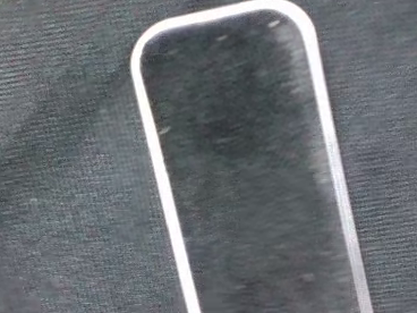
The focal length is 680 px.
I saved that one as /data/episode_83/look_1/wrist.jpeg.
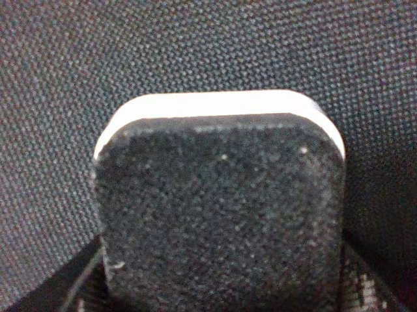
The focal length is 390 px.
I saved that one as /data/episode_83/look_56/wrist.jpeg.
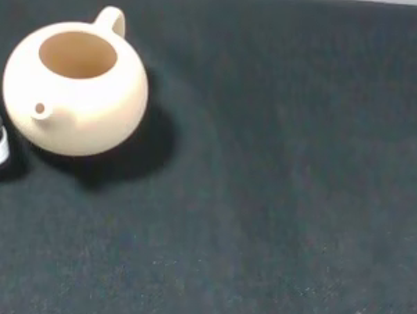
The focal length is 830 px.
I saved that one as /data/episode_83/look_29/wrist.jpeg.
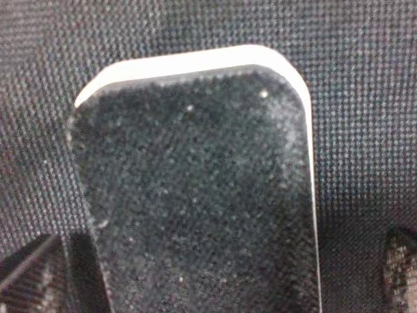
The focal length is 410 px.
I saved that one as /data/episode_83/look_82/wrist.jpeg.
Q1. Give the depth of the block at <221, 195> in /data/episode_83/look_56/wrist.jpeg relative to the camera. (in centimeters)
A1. 8.7 centimetres.

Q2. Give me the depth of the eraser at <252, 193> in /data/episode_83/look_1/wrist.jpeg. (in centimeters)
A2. Around 23.4 centimetres.

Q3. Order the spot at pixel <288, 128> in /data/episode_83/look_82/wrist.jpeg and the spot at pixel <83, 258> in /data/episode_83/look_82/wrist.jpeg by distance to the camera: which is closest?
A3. The spot at pixel <288, 128> in /data/episode_83/look_82/wrist.jpeg is nearer the lens.

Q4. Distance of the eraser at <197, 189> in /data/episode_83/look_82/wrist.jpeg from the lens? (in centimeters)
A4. Depth: 9.6 centimetres.

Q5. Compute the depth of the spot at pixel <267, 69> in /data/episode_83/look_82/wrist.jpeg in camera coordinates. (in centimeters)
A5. Roughly 9.1 centimetres from the viewpoint.

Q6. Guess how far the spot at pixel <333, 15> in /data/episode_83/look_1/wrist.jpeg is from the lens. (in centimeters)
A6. The depth is 24.0 centimetres.

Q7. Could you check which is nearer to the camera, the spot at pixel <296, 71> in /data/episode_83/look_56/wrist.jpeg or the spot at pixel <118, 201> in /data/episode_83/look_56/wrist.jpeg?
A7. That would be the spot at pixel <118, 201> in /data/episode_83/look_56/wrist.jpeg.

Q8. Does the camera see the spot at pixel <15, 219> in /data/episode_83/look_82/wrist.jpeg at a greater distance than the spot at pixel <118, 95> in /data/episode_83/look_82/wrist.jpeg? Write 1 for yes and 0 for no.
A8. 1

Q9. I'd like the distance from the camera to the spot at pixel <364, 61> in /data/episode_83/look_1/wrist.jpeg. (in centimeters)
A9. Its depth is about 24.2 centimetres.

